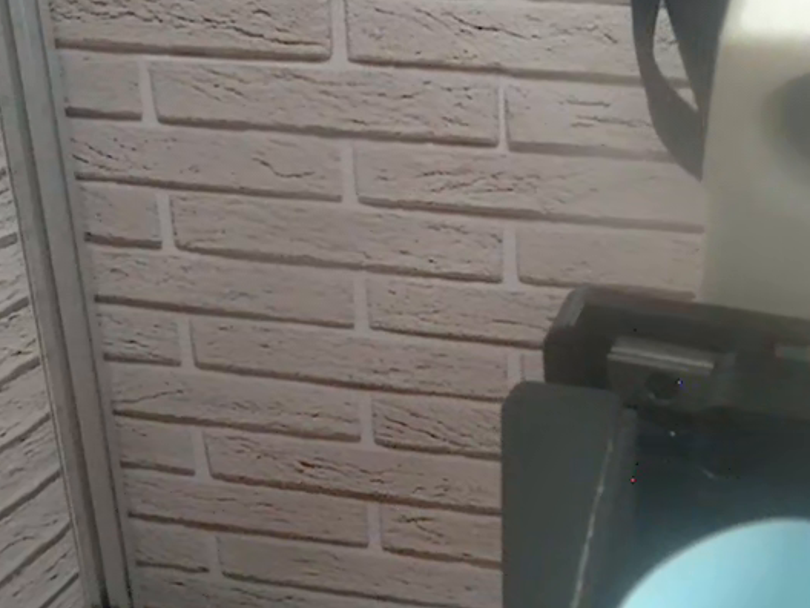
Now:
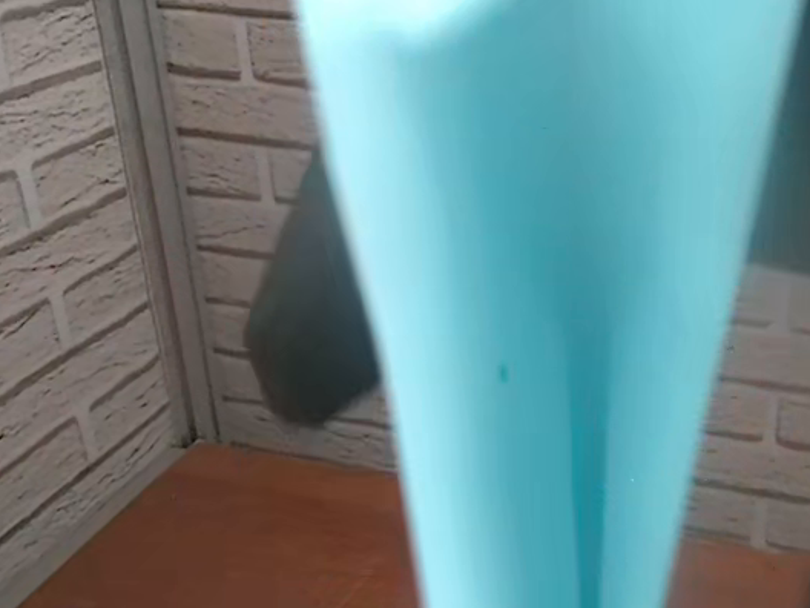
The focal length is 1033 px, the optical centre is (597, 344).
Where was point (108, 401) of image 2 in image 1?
[16, 577]
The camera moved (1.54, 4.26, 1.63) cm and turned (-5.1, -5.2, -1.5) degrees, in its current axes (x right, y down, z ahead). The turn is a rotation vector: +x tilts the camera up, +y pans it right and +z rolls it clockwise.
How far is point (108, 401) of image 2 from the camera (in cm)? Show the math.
Same point in image 1: (16, 577)
Lens distortion: small, but non-square pixels can throw off triangulation
Estimated depth ≈ 81.9 cm
